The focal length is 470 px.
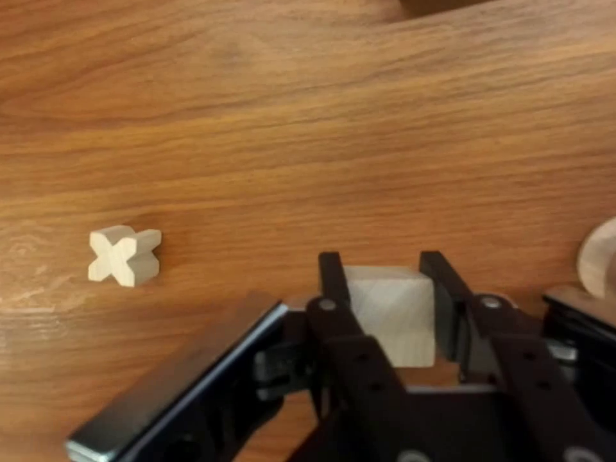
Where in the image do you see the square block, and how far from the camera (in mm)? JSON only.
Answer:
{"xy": [400, 314], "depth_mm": 154}

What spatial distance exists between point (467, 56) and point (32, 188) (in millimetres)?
231

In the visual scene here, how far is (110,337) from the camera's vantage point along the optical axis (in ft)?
0.862

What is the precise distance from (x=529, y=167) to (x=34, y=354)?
284 mm

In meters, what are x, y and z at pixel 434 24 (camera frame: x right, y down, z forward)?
(0.054, -0.089, 0.202)

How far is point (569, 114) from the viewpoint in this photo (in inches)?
7.75

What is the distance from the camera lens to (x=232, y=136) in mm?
229

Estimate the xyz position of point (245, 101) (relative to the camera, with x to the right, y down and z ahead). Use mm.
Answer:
(-30, -62, 225)

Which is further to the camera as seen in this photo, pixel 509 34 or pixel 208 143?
pixel 208 143

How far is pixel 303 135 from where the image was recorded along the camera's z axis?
0.222 meters

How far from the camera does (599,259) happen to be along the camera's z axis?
0.619 feet

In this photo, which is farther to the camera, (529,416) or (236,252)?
(236,252)

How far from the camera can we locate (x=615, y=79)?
0.627ft

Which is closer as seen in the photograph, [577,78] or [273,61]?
[577,78]

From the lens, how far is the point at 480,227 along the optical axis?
21.2 centimetres

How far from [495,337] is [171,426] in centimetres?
7.0

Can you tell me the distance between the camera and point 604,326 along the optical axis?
0.115 m

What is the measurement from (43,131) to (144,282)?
0.096 m
